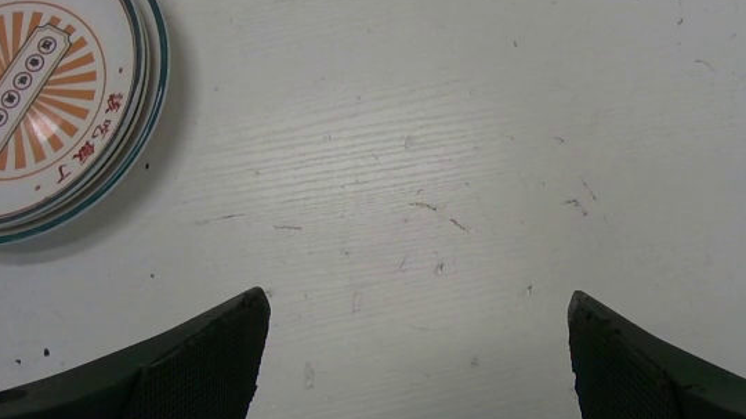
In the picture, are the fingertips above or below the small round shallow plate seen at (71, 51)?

below

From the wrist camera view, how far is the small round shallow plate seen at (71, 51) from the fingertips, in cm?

30.6 cm

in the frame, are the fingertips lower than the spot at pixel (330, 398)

no

